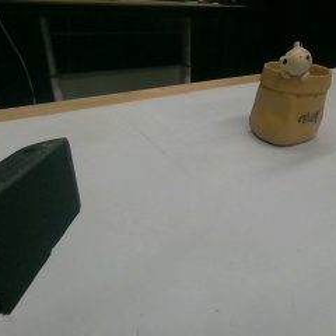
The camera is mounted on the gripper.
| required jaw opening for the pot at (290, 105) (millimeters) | 73 |
